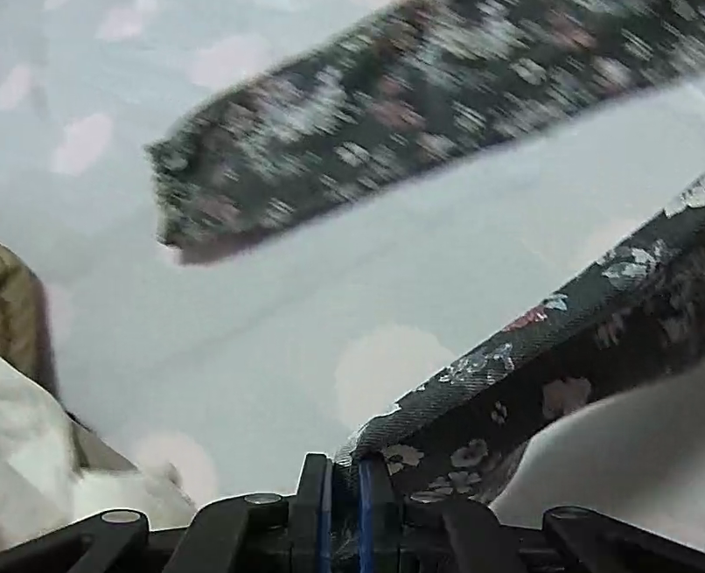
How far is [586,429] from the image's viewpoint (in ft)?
0.890

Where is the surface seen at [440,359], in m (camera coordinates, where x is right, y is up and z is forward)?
(0.042, -0.035, 0.310)

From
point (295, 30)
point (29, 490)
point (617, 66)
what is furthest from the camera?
point (295, 30)

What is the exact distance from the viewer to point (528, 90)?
36.4cm

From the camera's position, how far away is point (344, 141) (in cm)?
38.7

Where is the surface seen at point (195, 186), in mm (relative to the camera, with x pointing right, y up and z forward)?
(-101, 65, 408)

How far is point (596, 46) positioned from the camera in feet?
1.192

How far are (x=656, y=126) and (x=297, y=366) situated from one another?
0.239 m

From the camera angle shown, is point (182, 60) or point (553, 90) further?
point (182, 60)

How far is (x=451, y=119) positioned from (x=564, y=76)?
75 mm

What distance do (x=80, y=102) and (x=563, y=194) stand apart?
0.402 m

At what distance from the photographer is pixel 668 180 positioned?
1.029 feet

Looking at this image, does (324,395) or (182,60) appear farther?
(182,60)

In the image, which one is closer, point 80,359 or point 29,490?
point 29,490

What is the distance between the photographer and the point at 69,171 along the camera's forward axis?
0.466 metres

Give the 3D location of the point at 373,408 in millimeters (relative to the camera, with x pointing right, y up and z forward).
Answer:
(10, -59, 309)

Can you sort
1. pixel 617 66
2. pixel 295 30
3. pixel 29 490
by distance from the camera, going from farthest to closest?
pixel 295 30, pixel 617 66, pixel 29 490

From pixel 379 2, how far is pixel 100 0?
1.063 feet

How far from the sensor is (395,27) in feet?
1.376

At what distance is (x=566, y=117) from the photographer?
0.351 m

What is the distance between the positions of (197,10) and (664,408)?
0.469 meters

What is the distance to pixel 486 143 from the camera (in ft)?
1.172

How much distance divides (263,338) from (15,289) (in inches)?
7.60
